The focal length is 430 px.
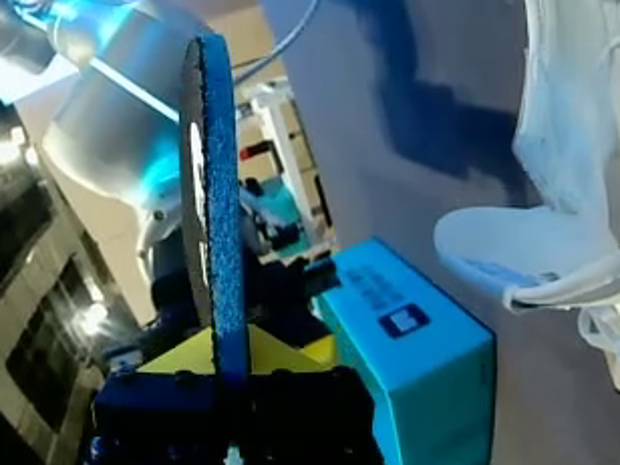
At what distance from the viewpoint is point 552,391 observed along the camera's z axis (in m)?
0.358

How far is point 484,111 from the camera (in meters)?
0.334

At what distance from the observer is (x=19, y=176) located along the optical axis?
4.942 metres

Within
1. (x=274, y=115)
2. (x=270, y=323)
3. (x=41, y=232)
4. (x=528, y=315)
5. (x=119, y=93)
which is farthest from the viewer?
(x=41, y=232)

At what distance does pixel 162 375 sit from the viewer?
83 mm

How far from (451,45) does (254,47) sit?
6.283ft

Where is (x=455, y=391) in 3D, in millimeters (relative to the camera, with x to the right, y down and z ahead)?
(178, 192, 464)

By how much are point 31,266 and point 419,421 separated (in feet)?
19.088

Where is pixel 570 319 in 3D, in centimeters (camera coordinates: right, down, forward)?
(22.4, 8.1, 31.0)

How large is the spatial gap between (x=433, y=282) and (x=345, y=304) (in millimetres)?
131

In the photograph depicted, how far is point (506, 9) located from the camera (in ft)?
0.816

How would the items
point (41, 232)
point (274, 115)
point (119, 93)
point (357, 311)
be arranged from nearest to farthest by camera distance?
point (119, 93) → point (357, 311) → point (274, 115) → point (41, 232)

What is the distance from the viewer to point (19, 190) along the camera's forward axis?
4.893m

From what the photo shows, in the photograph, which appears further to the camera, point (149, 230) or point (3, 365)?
point (3, 365)

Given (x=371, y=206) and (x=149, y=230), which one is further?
(x=371, y=206)

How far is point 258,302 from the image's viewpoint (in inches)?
8.82

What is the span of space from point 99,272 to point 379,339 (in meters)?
6.504

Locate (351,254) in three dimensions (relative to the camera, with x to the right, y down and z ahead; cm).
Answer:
(7.4, 4.0, 75.7)

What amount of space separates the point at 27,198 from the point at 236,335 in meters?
6.364

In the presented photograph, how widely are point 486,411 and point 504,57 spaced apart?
1.431ft

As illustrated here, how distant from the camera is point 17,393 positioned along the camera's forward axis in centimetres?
386.0

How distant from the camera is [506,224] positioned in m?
0.146

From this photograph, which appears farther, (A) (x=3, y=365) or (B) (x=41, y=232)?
(B) (x=41, y=232)
